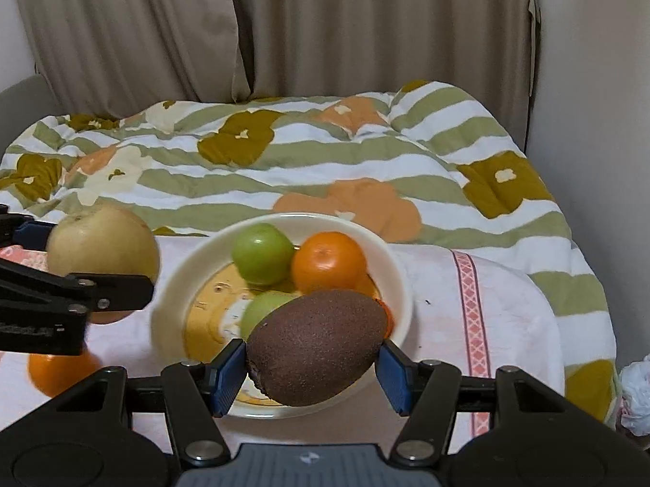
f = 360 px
Figure out the length of the brown kiwi. Round it.
About 6 cm.
How wide is the brown kiwi from the gripper's point of view? Round it.
About 4 cm.
Estimate how far the brown kiwi @ (317, 343) lies from the orange @ (331, 261) in the physical scene. Round it.
About 14 cm.
